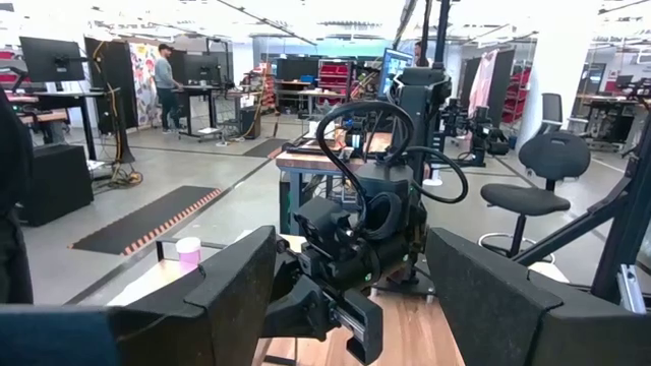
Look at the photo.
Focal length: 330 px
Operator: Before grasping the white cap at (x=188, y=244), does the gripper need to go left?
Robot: yes
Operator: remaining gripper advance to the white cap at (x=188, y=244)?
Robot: about 24.6cm
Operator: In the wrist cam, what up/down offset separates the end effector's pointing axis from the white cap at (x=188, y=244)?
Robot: down 14.3cm
